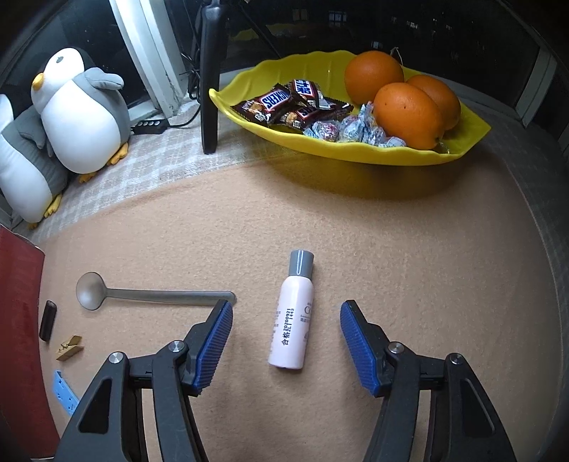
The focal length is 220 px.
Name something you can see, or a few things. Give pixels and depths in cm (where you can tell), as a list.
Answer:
- grey spoon [149,293]: 14.7 cm
- small black stick [48,320]
- yellow bowl [359,152]: 12.8 cm
- grey cap [301,264]: 13.5 cm
- wooden clothespin [69,348]

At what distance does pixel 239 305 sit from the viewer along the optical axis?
0.14 meters

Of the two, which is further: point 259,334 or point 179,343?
point 259,334

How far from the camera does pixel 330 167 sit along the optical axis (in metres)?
0.18

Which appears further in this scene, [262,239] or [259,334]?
[262,239]

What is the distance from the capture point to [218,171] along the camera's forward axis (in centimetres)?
19.1

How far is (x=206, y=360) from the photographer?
7.3 centimetres

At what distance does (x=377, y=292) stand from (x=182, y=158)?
0.23m

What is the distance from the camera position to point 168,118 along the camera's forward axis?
0.813 feet

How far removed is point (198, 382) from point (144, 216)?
0.17m

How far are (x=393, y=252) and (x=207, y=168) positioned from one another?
0.18 metres

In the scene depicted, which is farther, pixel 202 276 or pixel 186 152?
pixel 186 152

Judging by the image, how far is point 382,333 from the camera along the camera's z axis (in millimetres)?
84

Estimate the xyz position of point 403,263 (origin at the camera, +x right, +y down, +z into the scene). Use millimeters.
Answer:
(87, 12, 146)

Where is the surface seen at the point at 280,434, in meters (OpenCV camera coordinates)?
(-0.003, 0.124, 0.106)

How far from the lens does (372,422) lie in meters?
0.10

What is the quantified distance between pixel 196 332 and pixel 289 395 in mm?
78

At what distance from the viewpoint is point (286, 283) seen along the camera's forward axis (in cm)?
13.2
